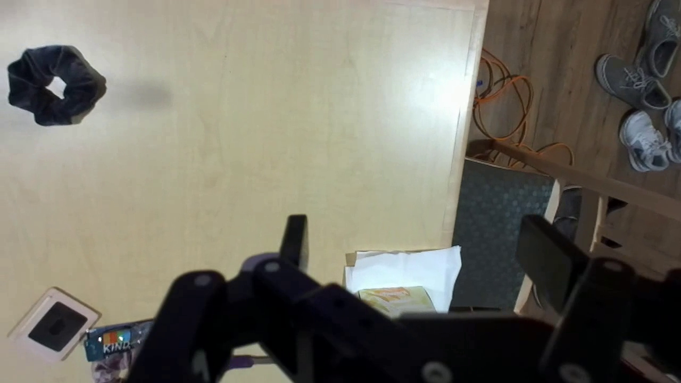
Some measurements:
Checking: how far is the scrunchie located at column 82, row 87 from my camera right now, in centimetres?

50.2 cm

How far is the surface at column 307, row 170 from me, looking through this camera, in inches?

23.2 in

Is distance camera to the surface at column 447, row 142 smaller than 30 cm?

No

